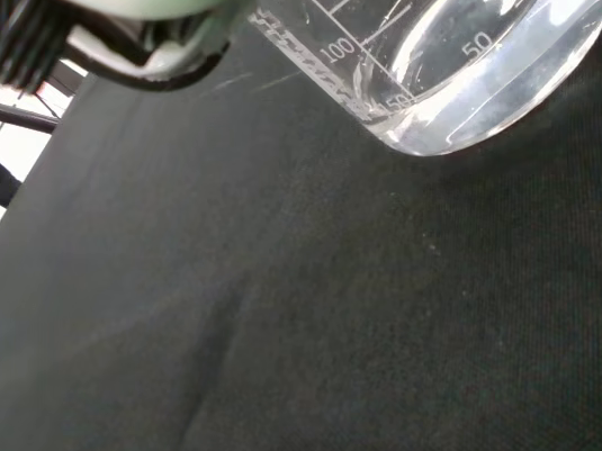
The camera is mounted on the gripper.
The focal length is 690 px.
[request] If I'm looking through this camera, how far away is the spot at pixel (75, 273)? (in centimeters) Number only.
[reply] 33.5
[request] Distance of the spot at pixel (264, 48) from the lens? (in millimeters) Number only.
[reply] 310
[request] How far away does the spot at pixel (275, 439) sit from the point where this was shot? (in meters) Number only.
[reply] 0.144
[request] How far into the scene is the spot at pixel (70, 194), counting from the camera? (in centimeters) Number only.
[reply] 45.7
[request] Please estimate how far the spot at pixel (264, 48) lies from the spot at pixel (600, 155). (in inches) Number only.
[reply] 8.3
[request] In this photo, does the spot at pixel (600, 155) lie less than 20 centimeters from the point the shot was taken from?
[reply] yes
